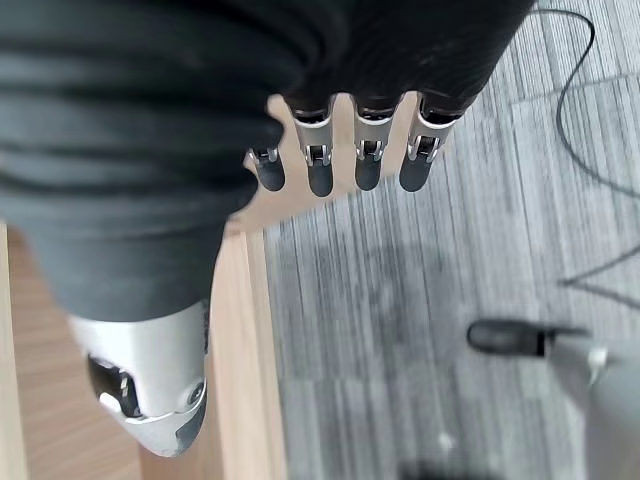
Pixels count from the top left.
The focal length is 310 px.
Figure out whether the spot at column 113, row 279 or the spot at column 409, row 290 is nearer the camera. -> The spot at column 113, row 279
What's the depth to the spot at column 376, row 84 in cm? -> 8.3 cm
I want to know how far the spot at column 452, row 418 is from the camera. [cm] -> 56.5 cm
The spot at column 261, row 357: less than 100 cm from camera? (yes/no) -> Yes
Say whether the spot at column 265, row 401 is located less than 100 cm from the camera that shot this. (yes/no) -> Yes
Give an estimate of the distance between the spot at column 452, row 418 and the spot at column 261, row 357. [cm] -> 38.0 cm
